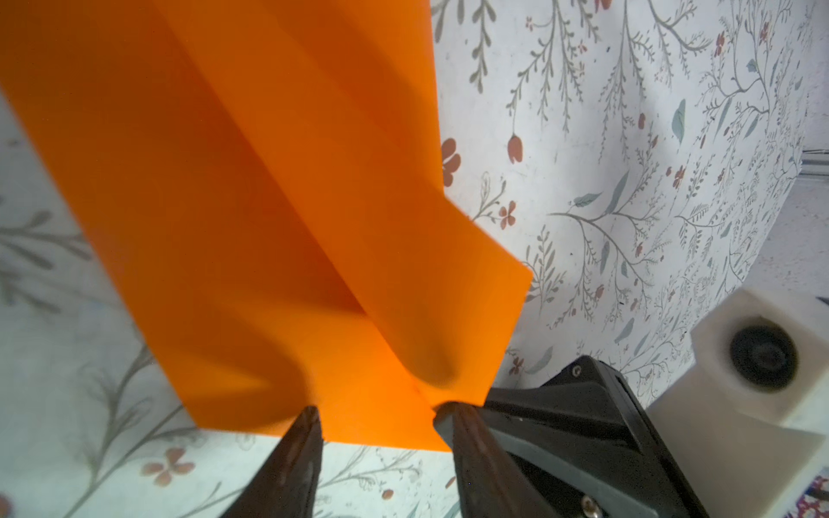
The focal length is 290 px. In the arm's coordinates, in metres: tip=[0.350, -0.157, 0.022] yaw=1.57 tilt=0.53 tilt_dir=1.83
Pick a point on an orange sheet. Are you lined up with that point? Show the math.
Orange sheet: at (231, 130)
Spot straight below the gripper: (361, 382)
Error right in the picture ≈ -0.031 m
Error up in the picture ≈ 0.083 m
Picture right, in the arm's axes = (cos(yaw), sin(yaw)) = (cos(1.57), sin(1.57)) = (0.001, 1.000)
Picture up, in the arm's axes = (-sin(yaw), cos(yaw)) = (-1.000, 0.001)
Move = error right × picture right + error up × picture up = -0.031 × (0.001, 1.000) + 0.083 × (-1.000, 0.001) = (-0.083, -0.031) m
New position = tip + move = (0.350, -0.157) + (-0.083, -0.031) = (0.267, -0.188) m
Length of the move = √((-0.083)² + (-0.031)²) = 0.089 m
Lined up (within 0.02 m)? 0.089 ≥ 0.02, so no
